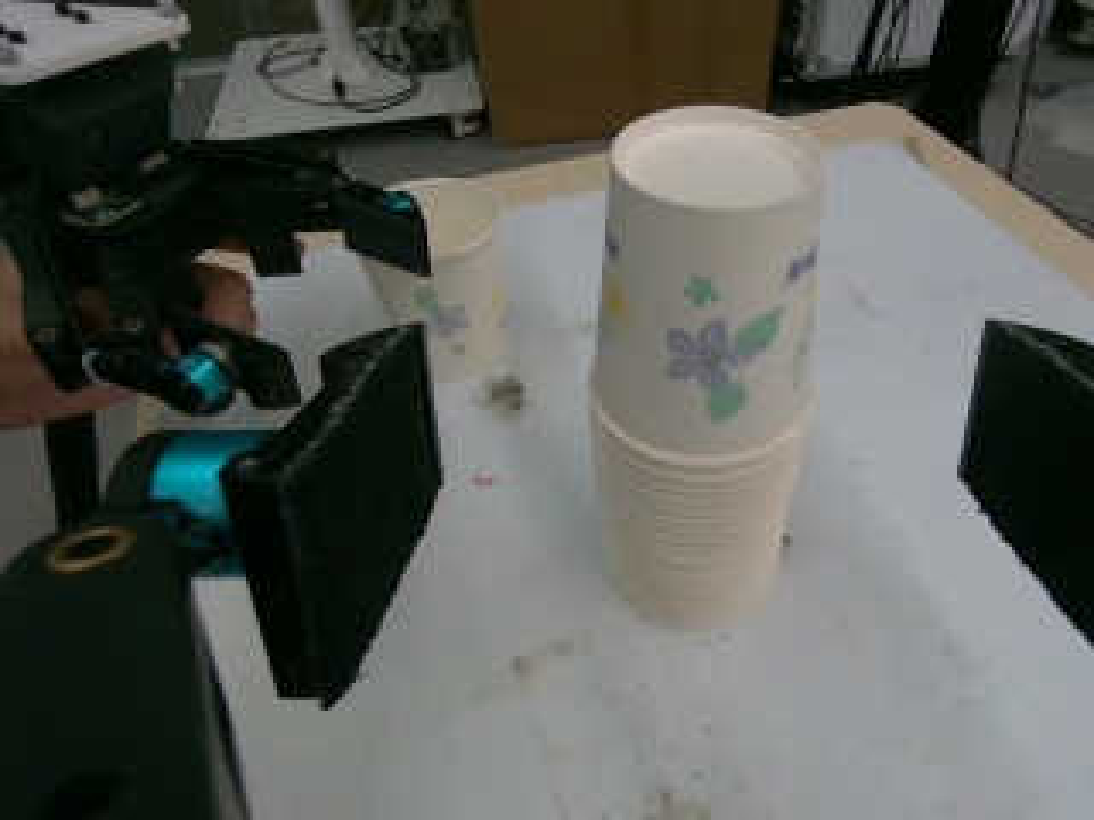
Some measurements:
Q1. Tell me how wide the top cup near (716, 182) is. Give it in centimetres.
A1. 5.6

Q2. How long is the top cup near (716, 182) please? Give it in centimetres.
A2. 9.6

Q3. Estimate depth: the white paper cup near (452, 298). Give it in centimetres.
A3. 34.6

